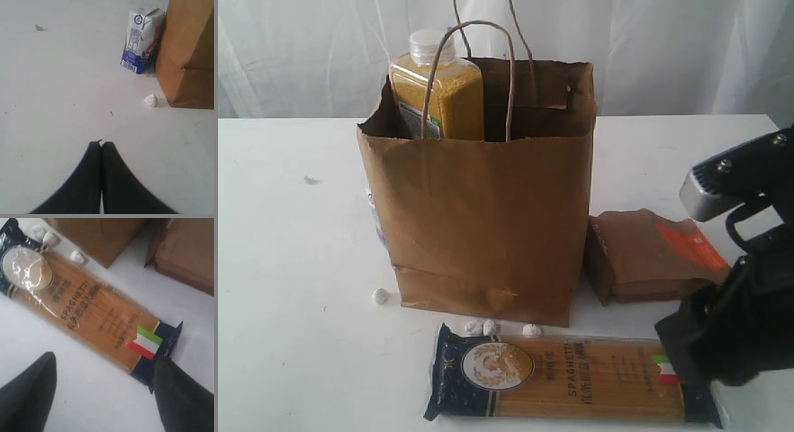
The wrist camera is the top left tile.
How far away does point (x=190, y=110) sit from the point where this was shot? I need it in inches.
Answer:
About 13.8 in.
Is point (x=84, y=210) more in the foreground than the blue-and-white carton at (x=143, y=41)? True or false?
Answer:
True.
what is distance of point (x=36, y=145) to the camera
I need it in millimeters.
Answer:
Looks like 274 mm.
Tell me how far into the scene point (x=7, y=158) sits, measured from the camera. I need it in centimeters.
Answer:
About 25.6 cm.
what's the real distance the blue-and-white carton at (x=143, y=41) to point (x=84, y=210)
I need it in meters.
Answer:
Around 0.331 m, point to point.
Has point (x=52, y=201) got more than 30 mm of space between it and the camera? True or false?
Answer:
True.
